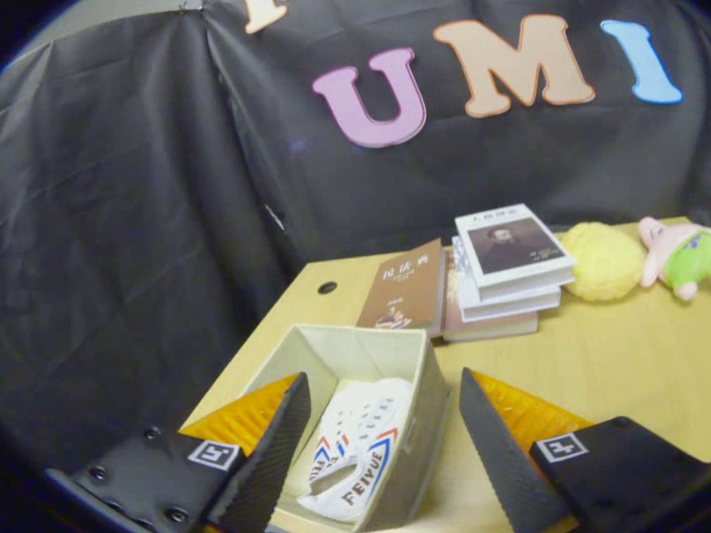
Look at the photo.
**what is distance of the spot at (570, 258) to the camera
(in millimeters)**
392 mm

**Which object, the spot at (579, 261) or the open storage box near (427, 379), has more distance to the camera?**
the spot at (579, 261)

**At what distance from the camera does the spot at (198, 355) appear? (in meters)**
0.803 m

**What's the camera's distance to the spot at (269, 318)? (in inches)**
31.3 in

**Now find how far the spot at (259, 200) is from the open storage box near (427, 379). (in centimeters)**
95.9 cm

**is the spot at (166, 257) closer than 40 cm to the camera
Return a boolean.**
false

